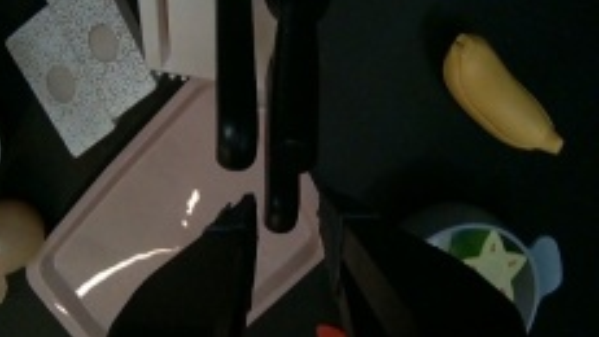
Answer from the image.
Imagine someone sliding the pink tray located at [167, 187] over to the yellow banana. Right or left, in the image?
1: right
2: left
-> 1: right
Which way, up or down in the image, would the yellow banana have to slide to end up at the pink tray located at [167, 187]?
1: down
2: up
-> 1: down
